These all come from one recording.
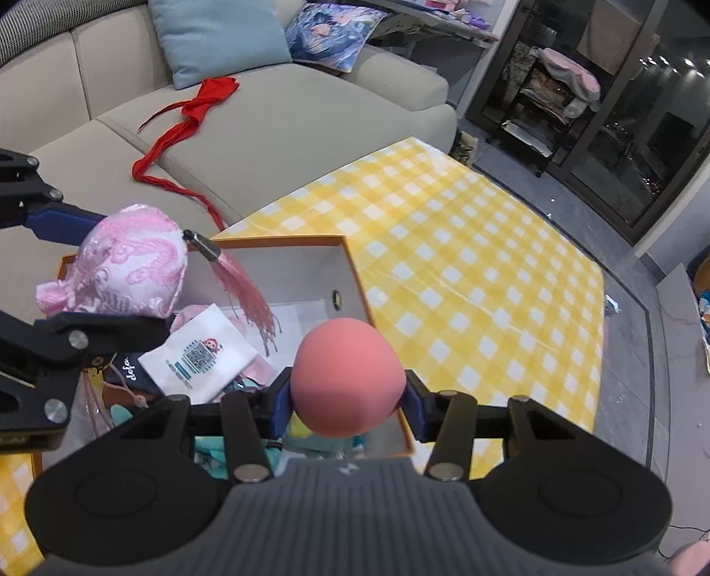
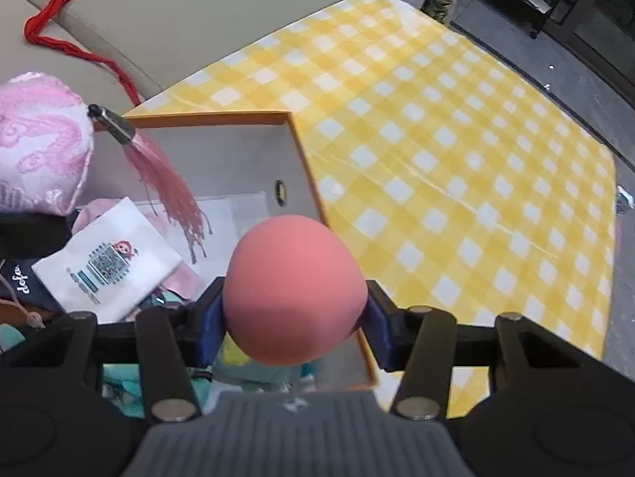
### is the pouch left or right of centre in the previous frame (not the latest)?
left

